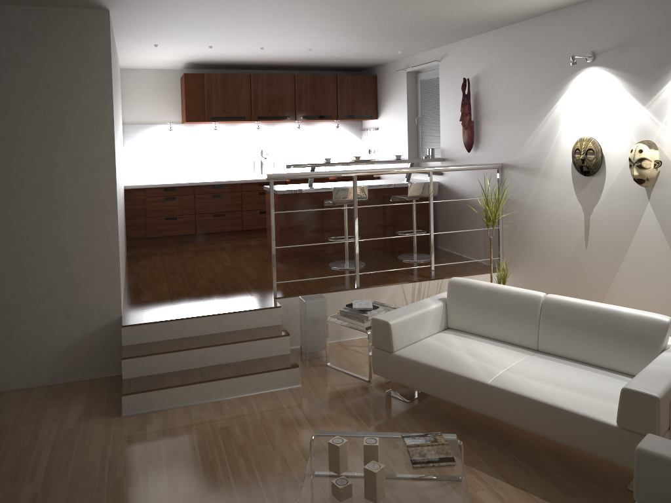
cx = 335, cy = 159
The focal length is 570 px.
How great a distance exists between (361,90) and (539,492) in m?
6.04

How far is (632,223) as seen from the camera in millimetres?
4128

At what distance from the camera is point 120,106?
7232mm

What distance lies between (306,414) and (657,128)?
3.03m

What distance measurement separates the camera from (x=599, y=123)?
4385 millimetres

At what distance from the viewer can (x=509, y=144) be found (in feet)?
17.9

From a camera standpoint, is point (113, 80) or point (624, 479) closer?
point (624, 479)

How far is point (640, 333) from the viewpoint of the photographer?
10.7ft

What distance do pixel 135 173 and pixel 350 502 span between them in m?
6.23

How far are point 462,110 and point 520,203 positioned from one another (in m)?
1.19

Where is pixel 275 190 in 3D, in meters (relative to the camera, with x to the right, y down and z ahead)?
(-0.65, 0.34, 6.19)

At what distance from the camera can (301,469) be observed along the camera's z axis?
10.2 feet

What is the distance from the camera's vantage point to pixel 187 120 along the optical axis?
7469 millimetres

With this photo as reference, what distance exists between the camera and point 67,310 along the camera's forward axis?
14.2 feet

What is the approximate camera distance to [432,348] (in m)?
3.76

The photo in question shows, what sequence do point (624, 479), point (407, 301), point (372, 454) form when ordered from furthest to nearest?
point (407, 301), point (624, 479), point (372, 454)

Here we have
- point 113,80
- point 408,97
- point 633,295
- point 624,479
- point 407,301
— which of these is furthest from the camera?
point 408,97

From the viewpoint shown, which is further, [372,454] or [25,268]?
[25,268]

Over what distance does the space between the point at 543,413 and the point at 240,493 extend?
1614 mm

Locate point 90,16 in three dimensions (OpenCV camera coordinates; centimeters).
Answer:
(-184, -108, 431)

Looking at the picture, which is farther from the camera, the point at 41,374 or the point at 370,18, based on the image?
the point at 370,18

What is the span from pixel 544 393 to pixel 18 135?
387cm

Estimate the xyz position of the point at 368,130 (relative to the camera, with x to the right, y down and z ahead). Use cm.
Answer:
(50, -44, 870)
